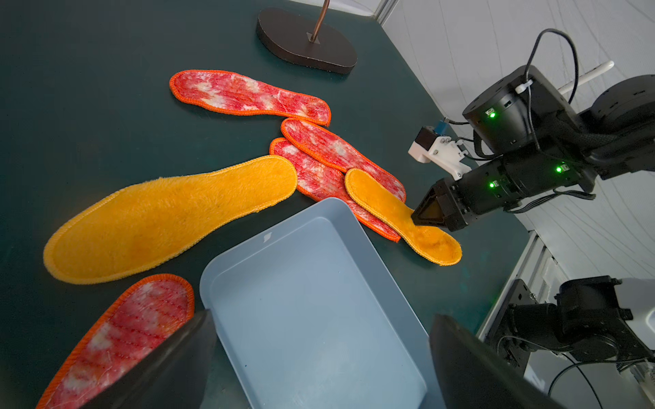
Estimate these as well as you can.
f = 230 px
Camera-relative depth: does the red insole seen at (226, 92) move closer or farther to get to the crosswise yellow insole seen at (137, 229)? Closer.
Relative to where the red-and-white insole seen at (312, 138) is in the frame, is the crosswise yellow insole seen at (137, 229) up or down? Down.
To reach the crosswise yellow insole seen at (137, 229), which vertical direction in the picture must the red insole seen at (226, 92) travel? Down.
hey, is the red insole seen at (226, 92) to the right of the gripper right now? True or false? False.
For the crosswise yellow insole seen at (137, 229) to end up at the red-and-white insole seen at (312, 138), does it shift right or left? Right.
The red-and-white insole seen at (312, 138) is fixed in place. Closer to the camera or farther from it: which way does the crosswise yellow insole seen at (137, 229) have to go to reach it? Farther.
